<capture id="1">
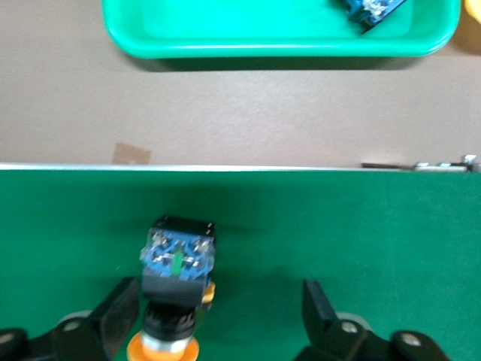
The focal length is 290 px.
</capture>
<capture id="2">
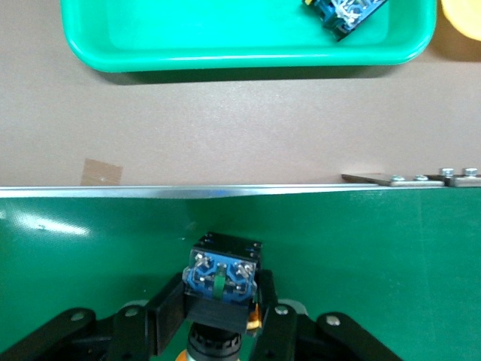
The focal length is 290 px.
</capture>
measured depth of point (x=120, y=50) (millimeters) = 208
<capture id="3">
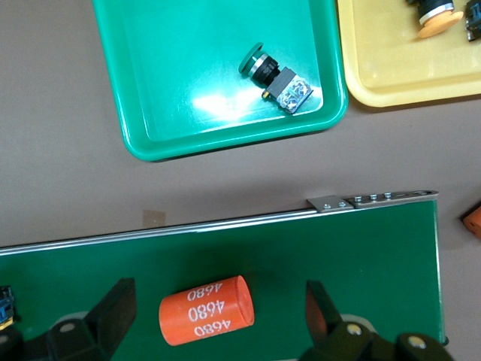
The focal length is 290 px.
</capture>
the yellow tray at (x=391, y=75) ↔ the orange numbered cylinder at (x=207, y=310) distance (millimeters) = 312
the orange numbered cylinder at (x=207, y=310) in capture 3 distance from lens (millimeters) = 254
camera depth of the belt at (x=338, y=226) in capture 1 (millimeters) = 174
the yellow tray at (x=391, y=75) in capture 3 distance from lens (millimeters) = 323
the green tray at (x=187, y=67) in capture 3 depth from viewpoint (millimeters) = 337
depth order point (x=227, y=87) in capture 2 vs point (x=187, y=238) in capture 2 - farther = point (x=227, y=87) in capture 2
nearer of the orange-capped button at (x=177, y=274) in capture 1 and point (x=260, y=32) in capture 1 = orange-capped button at (x=177, y=274) in capture 1
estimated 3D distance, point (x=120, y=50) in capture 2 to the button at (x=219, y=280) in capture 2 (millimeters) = 176
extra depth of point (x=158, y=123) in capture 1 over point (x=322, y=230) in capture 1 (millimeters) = 59
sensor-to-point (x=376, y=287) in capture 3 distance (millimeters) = 286
